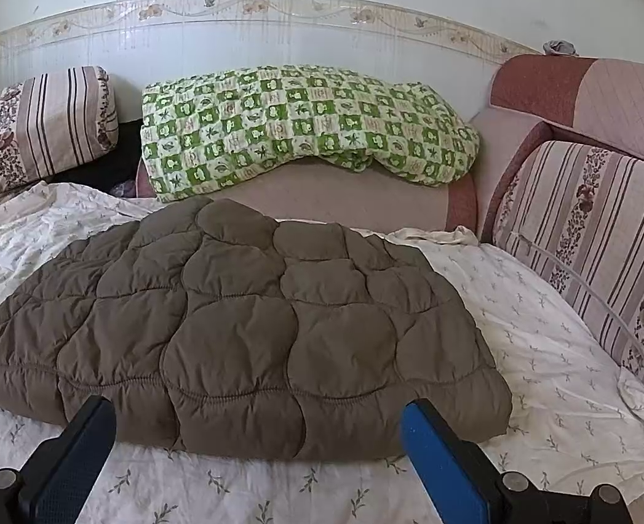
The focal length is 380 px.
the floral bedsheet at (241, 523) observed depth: 227 mm
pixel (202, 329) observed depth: 289 mm
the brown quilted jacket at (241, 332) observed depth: 296 mm
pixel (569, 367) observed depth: 459 mm
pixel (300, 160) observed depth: 799 mm
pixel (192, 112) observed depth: 719 mm
